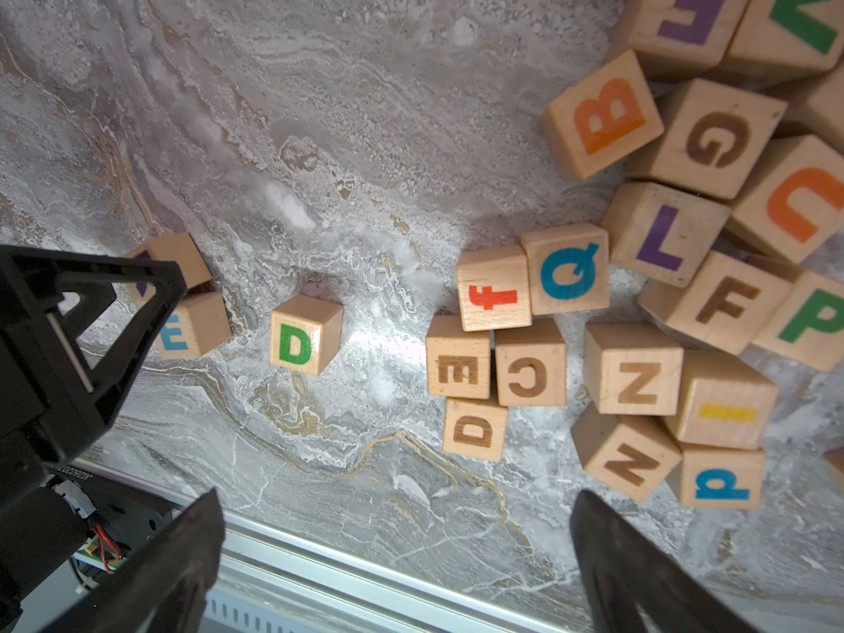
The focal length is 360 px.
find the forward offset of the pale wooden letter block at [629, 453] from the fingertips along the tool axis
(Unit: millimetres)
55
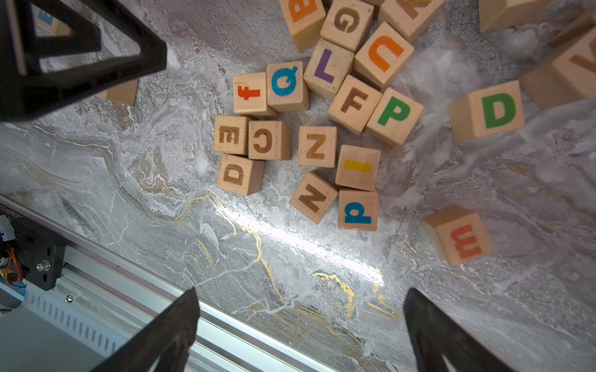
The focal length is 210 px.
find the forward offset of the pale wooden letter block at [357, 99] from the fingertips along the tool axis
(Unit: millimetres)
103
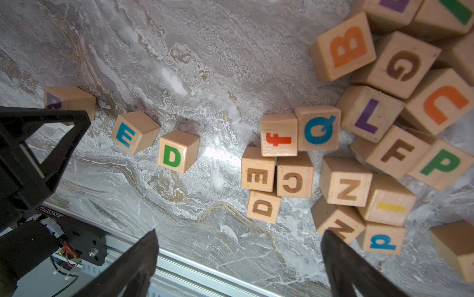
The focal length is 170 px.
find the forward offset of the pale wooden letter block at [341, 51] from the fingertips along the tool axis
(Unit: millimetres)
63
